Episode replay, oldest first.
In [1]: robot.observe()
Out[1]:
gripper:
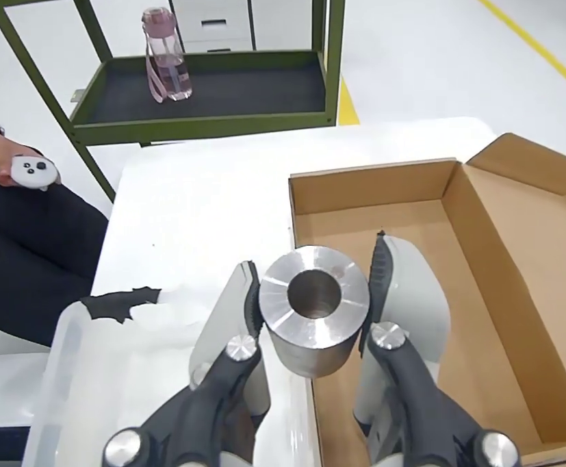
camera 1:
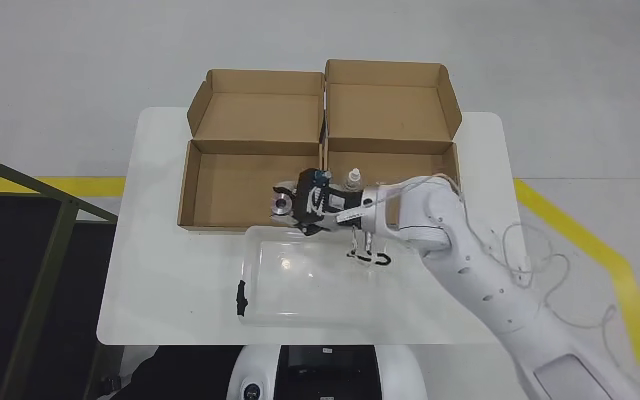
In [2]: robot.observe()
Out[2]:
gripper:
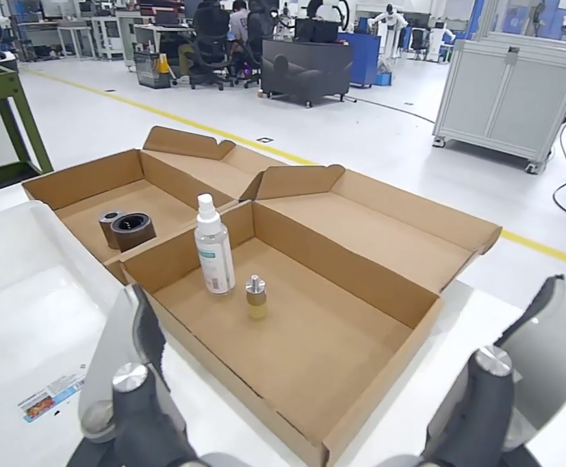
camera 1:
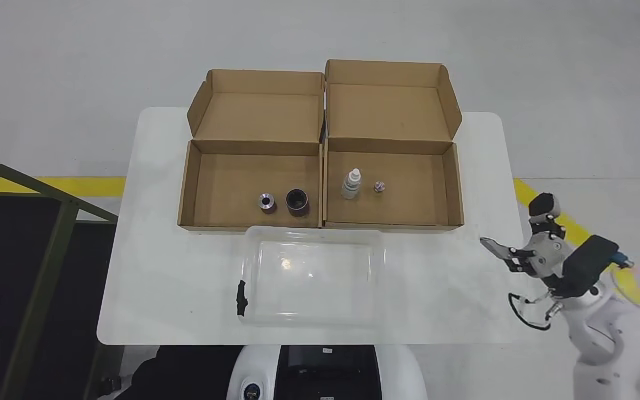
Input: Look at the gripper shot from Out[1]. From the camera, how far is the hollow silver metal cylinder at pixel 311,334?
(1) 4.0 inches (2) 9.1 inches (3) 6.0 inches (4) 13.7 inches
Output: 1
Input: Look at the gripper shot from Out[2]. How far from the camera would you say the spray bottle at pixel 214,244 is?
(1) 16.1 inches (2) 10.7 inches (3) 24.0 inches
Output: 1
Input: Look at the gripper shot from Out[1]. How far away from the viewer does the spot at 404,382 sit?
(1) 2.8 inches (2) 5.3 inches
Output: 1
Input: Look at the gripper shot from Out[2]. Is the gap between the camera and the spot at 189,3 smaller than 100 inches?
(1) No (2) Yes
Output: 1
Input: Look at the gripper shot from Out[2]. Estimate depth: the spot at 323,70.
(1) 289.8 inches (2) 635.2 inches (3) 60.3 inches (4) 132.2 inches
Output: 4
